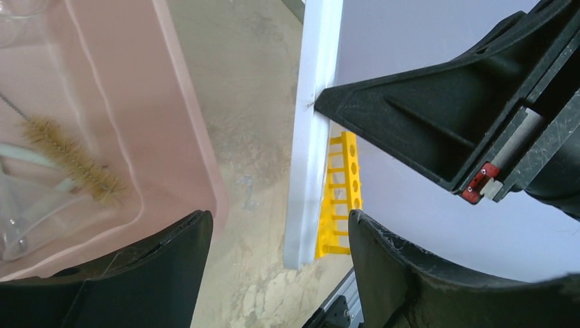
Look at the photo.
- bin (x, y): x=185, y=129
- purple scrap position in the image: not in this picture
